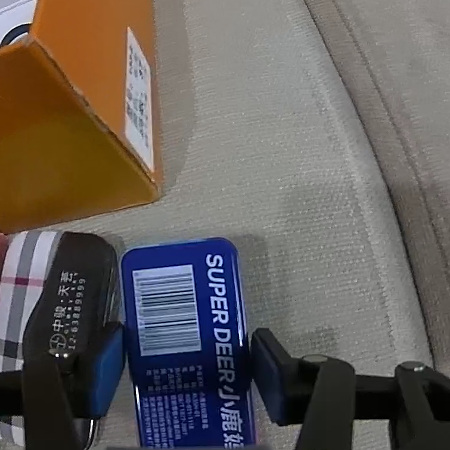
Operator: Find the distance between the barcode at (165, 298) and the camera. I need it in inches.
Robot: 5.0
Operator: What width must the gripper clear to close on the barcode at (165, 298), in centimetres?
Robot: 1.7
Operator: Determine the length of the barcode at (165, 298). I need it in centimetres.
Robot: 2.5
